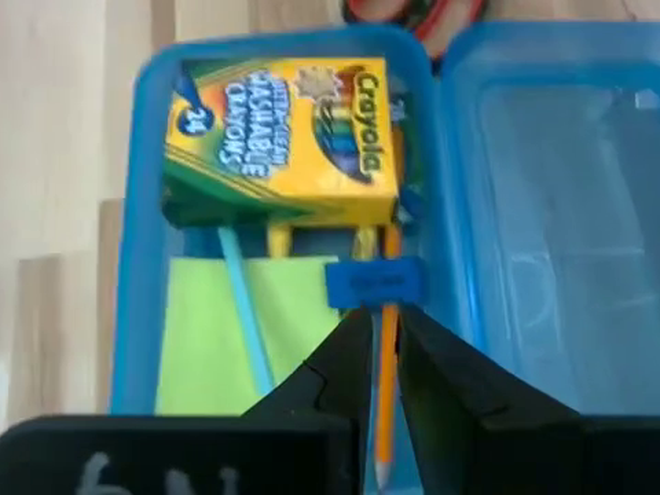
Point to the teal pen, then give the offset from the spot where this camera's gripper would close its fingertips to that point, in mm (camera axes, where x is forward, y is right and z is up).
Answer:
(244, 323), offset (81, -50, -13)

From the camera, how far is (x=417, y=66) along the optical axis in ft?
0.69

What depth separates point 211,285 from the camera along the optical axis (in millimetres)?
197

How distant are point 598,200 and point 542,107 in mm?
56

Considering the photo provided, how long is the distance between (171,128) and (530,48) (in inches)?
7.12

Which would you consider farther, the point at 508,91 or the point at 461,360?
the point at 508,91

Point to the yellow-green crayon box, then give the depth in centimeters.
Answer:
(277, 138), 18.5 centimeters

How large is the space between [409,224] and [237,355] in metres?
0.10

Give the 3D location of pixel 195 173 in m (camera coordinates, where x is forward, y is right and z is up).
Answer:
(0.183, -0.054, 0.030)

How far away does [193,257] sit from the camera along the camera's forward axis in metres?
0.22

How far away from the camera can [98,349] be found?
21.9 cm

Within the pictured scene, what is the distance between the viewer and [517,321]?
203 mm

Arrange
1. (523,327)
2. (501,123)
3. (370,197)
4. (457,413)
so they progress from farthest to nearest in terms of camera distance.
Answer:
(501,123) > (523,327) > (370,197) > (457,413)

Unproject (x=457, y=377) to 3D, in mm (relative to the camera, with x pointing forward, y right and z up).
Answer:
(68, 20, -20)

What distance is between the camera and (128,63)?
26.2 cm

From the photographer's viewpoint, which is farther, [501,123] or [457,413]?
[501,123]

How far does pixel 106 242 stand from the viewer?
0.23 meters

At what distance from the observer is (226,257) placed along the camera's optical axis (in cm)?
19.7

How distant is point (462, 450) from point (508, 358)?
148mm

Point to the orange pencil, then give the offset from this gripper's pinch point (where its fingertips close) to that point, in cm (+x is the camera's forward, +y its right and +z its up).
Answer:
[382,414], offset (7.8, 0.9, -5.2)

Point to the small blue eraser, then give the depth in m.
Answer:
[376, 281], 0.193 m
